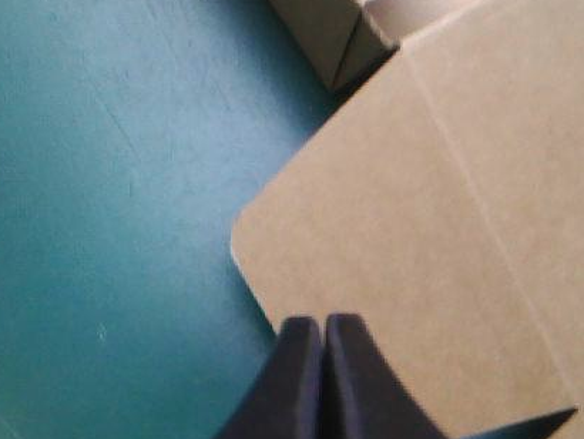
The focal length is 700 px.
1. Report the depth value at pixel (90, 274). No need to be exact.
around 34 centimetres
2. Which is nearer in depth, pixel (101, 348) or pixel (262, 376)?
pixel (262, 376)
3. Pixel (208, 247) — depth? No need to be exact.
around 34 centimetres
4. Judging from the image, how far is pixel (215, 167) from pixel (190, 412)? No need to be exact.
around 12 centimetres
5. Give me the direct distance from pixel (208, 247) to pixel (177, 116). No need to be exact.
around 7 centimetres
